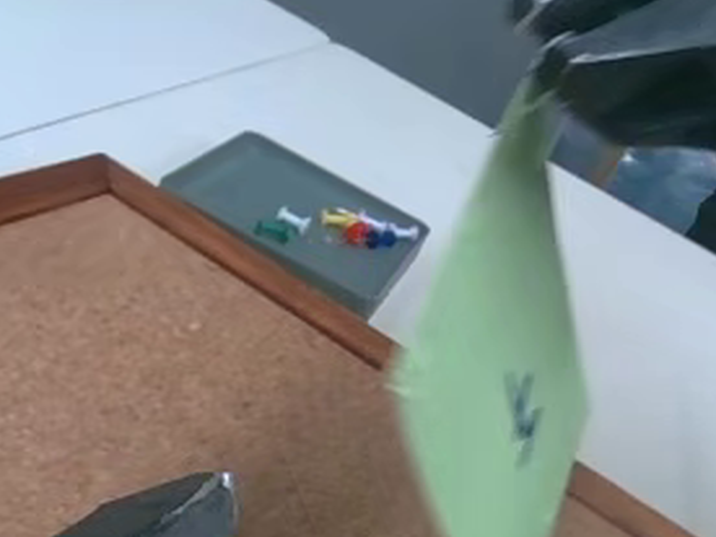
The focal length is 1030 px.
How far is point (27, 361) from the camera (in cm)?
25.8
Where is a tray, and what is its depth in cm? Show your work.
Pixel: (237, 182)
Opposite edges: (207, 152), (400, 274)
Apparent size = √((400 - 207)² + (274 - 152)²) = 228 px
True size ≈ 9.5 cm
Depth = focal length · true size / apparent size = 1030 · 9.5 / 228 = 42.9 cm
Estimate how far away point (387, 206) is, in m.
0.446
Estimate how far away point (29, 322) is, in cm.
27.1
